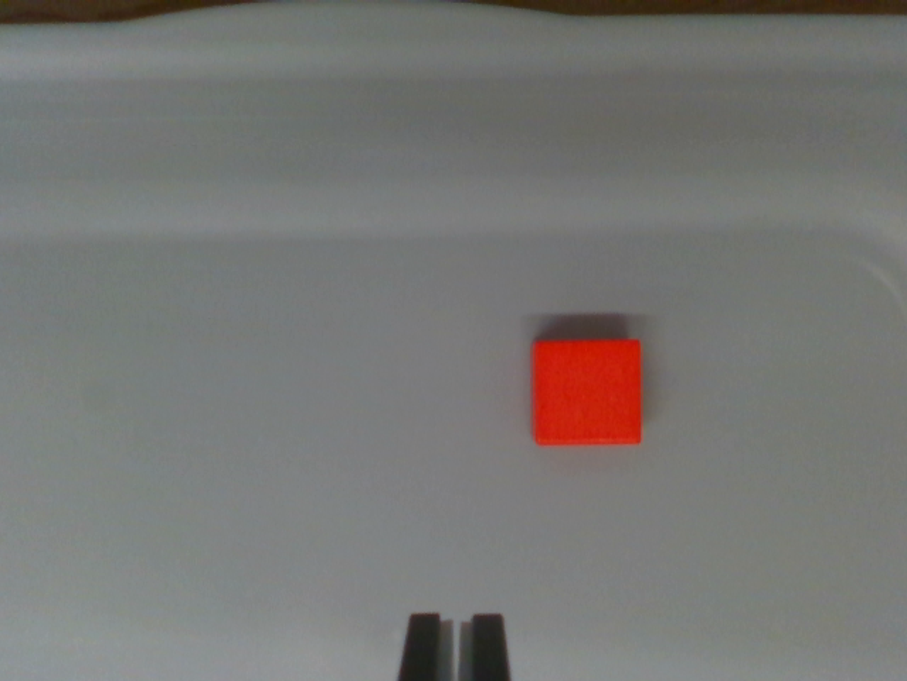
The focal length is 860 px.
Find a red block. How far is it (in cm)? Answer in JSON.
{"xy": [587, 382], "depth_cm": 36.5}
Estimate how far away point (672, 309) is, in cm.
38.6
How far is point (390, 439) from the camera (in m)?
0.383
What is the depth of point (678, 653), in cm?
38.4
